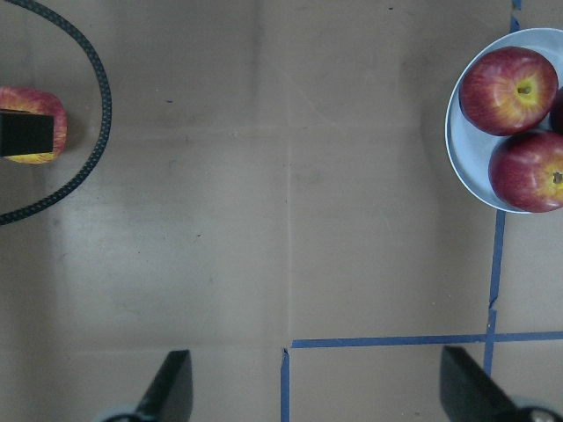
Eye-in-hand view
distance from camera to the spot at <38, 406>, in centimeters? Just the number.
46.7

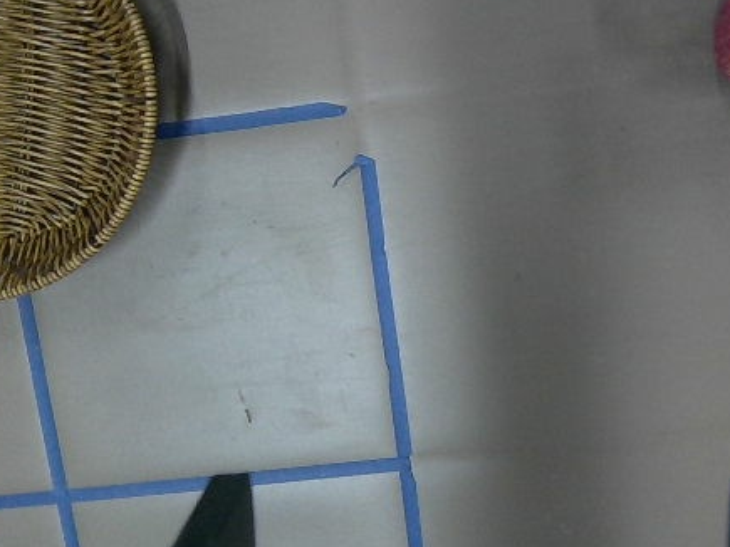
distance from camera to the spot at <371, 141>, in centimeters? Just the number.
48.3

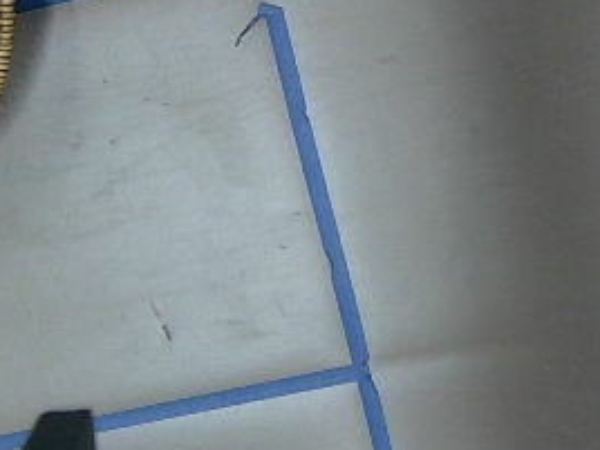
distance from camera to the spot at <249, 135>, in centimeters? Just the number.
54.7

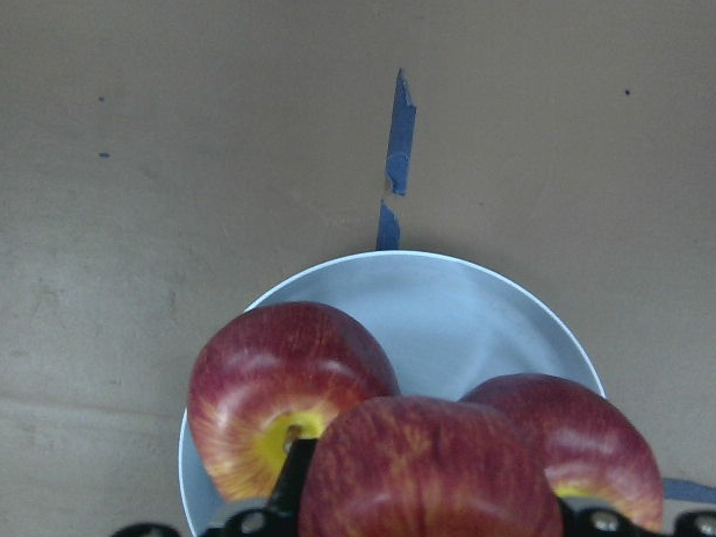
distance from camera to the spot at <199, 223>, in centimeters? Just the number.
23.6

